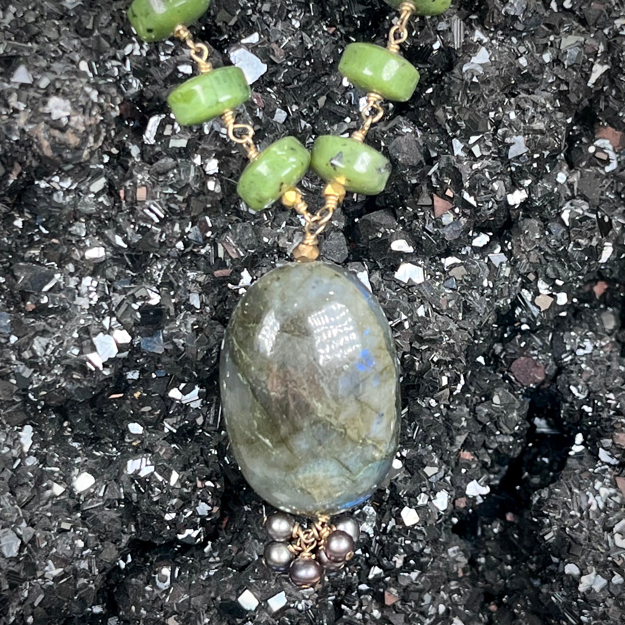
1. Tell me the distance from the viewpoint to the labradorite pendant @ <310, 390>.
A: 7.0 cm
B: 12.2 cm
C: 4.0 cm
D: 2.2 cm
B
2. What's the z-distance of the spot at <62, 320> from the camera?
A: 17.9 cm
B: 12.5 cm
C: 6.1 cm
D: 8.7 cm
B
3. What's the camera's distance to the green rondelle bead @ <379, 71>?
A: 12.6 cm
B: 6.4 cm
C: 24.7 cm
A
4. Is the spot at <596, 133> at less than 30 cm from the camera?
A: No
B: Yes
B
